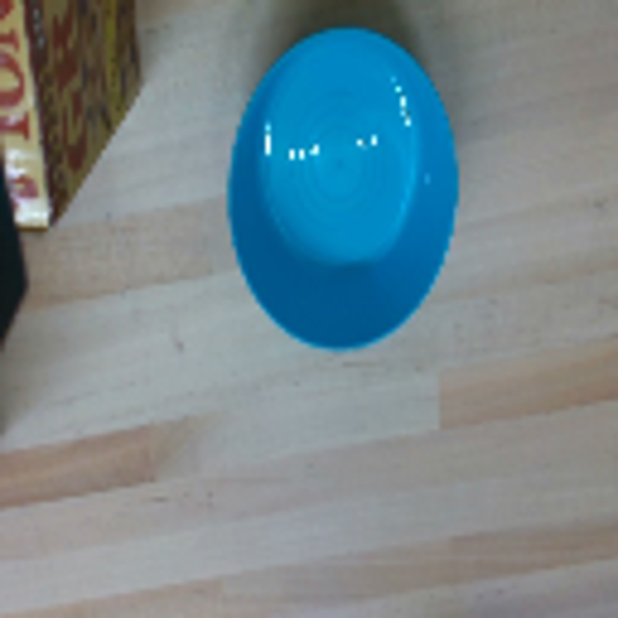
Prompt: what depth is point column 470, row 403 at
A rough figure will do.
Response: 39 cm.

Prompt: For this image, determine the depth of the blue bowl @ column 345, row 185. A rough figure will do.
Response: 33 cm.

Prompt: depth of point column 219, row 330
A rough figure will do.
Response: 36 cm.

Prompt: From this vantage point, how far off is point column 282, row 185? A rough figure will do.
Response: 33 cm.

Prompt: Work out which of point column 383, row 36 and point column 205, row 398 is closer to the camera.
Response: Point column 383, row 36.

